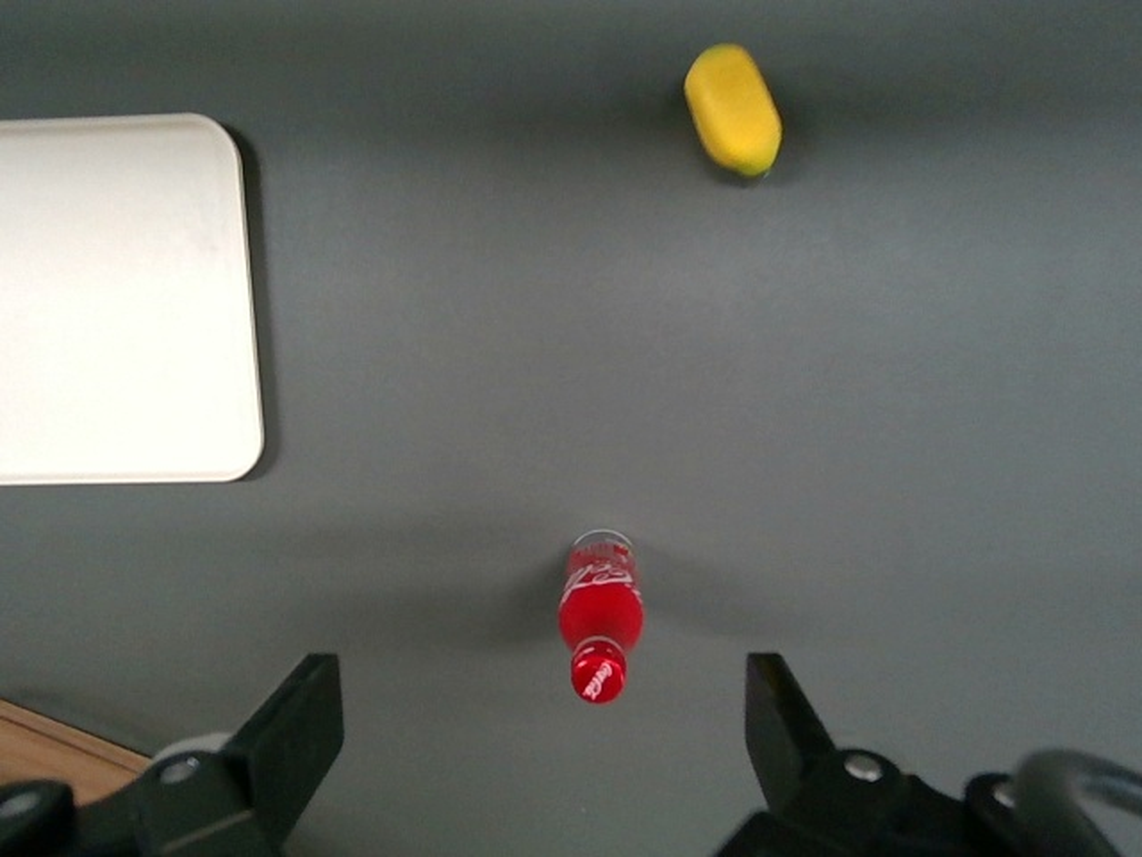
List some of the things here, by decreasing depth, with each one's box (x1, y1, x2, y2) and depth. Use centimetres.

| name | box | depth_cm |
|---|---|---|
| brown wooden board | [0, 700, 148, 803] | 55.1 |
| white tray | [0, 114, 262, 484] | 51.8 |
| yellow mango | [683, 45, 782, 177] | 43.7 |
| red soda bottle | [559, 530, 642, 703] | 39.7 |

